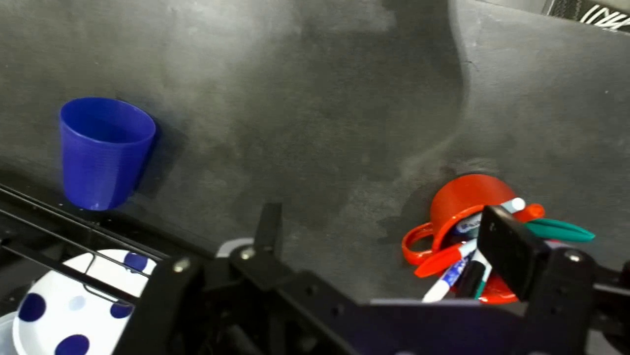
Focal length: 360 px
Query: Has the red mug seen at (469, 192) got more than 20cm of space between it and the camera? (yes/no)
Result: Yes
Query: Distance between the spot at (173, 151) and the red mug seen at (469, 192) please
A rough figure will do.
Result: 31cm
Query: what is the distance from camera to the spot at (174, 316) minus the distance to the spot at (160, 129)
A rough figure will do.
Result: -31cm
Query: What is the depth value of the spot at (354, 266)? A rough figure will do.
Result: 41cm
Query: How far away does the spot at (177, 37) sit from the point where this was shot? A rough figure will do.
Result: 35cm
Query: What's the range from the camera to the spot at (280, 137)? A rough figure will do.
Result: 37cm
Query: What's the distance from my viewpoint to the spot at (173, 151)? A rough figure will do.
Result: 40cm
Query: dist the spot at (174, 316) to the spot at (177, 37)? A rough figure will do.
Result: 34cm
